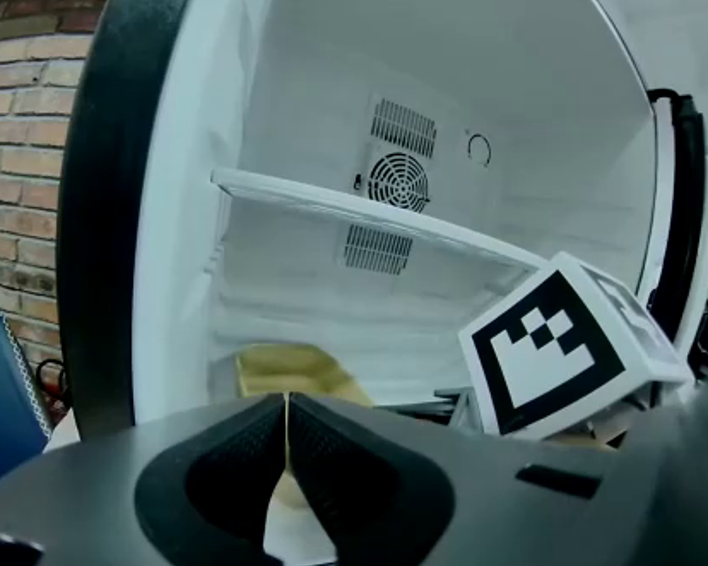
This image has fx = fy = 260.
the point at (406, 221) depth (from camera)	0.12m
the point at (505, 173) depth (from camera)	0.35m
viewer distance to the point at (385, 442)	0.07m
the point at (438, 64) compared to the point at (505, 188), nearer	the point at (438, 64)
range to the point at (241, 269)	0.25m
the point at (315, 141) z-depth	0.25m
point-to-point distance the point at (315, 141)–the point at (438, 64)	0.19m
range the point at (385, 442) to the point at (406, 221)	0.09m
